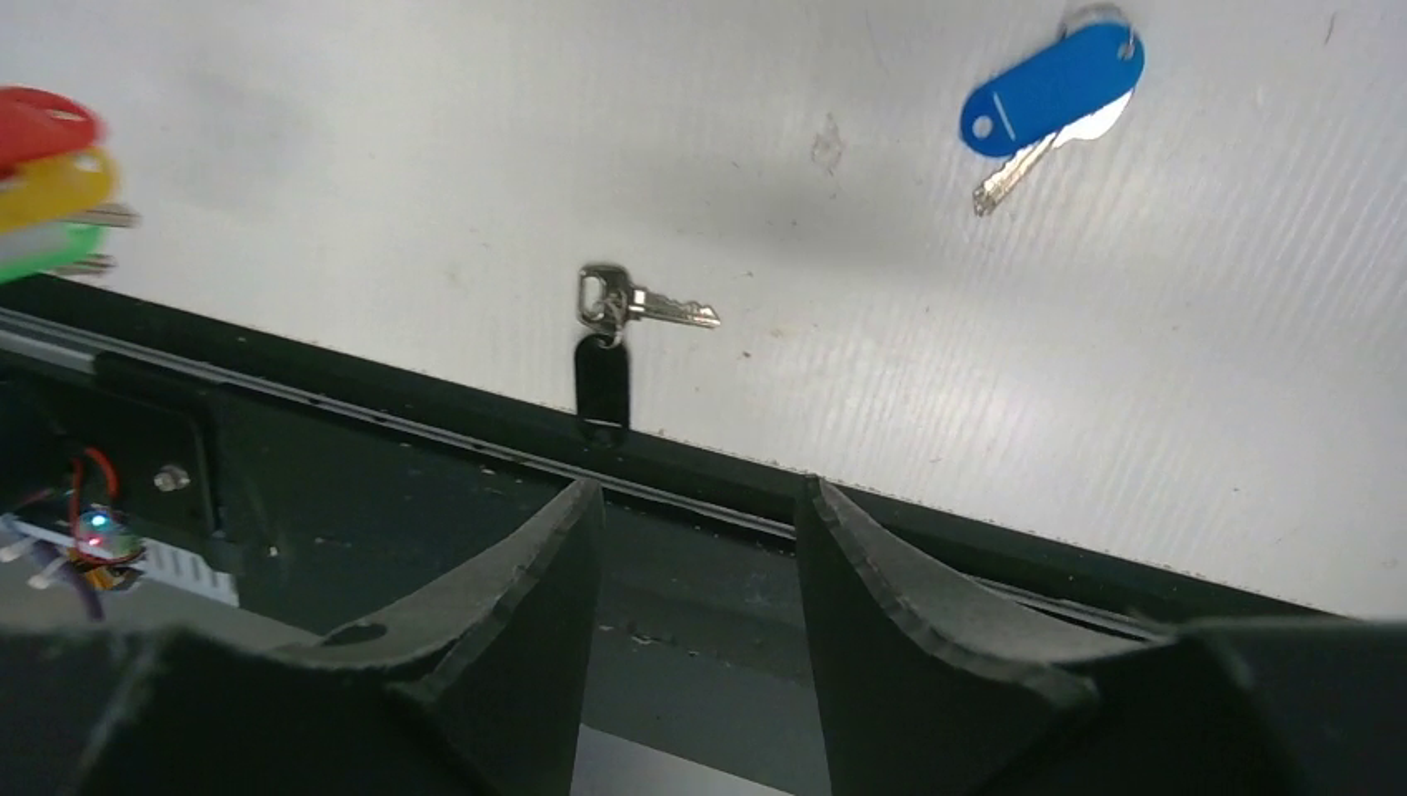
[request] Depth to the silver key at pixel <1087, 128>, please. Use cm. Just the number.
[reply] 20.6
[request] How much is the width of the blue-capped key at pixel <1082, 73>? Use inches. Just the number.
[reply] 0.8
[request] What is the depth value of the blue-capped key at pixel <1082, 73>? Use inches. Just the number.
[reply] 7.7
